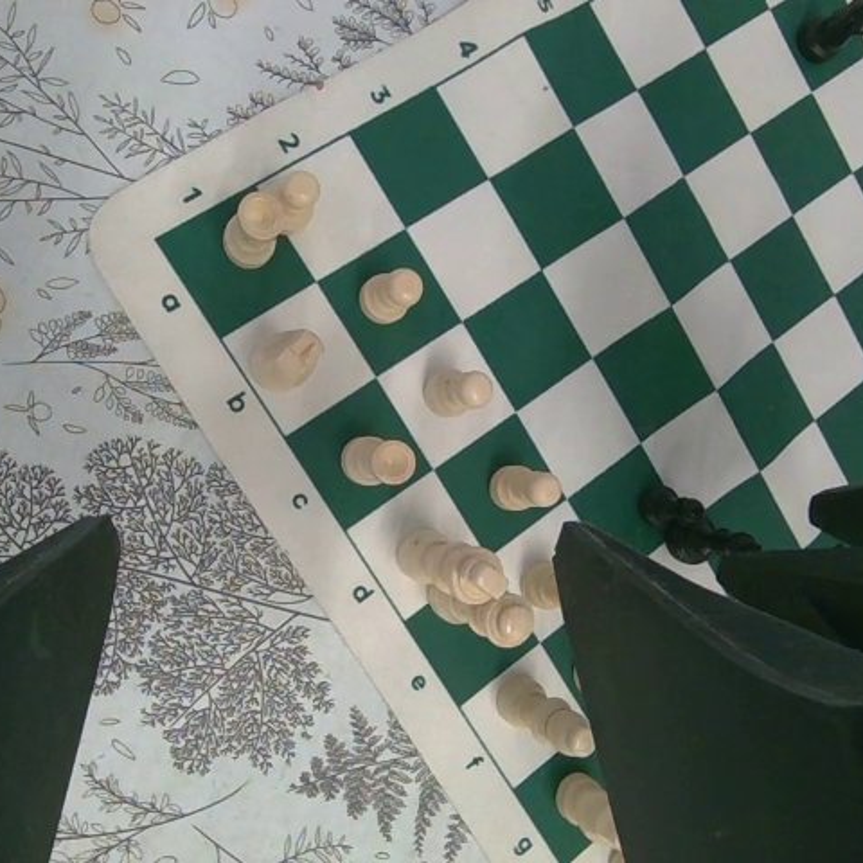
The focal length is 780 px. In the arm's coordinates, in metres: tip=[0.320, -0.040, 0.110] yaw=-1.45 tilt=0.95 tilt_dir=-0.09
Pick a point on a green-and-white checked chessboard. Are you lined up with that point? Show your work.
Green-and-white checked chessboard: pixel (678, 211)
Going straight down, the gripper lands at: (256, 513)
Offset right in the picture: about 0.159 m
Offset up in the picture: about 0.113 m
Picture right, in the arm's axes = (cos(yaw), sin(yaw)) = (cos(-1.45), sin(-1.45)) = (0.121, -0.993)
Picture up, in the arm's axes = (-sin(yaw), cos(yaw)) = (0.993, 0.121)
Move = offset right * picture right + offset up * picture up = 0.159 * (0.121, -0.993) + 0.113 * (0.993, 0.121) = (0.131, -0.144) m
Target = tip + move = (0.320, -0.040) + (0.131, -0.144) = (0.451, -0.184) m
Distance to move = sqrt(0.131^2 + (-0.144)^2) = 0.195 m
Lined up (within 0.02 m)? 0.195 >= 0.02, so no
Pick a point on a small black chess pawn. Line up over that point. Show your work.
Small black chess pawn: pixel (826, 36)
Going straight down, the gripper lands at: (256, 513)
Offset right in the picture: about 0.221 m
Offset up in the picture: about 0.186 m
Picture right, in the arm's axes = (cos(yaw), sin(yaw)) = (cos(-1.45), sin(-1.45)) = (0.121, -0.993)
Picture up, in the arm's axes = (-sin(yaw), cos(yaw)) = (0.993, 0.121)
Move = offset right * picture right + offset up * picture up = 0.221 * (0.121, -0.993) + 0.186 * (0.993, 0.121) = (0.211, -0.197) m
Target = tip + move = (0.320, -0.040) + (0.211, -0.197) = (0.531, -0.237) m
Distance to move = sqrt(0.211^2 + (-0.197)^2) = 0.289 m
Lined up to begin with (within 0.02 m)? 0.289 >= 0.02, so no
